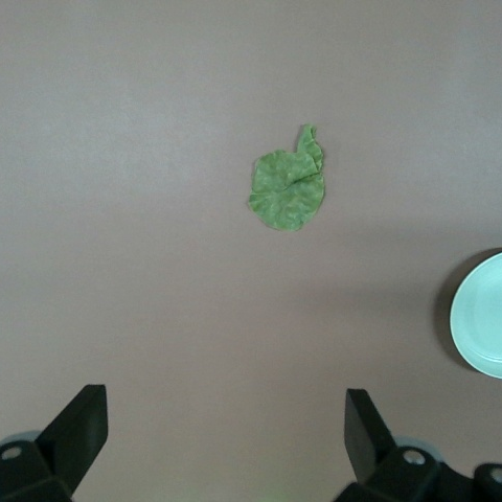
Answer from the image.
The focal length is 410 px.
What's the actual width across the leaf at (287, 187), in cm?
10.4
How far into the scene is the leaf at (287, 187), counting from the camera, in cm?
58.1
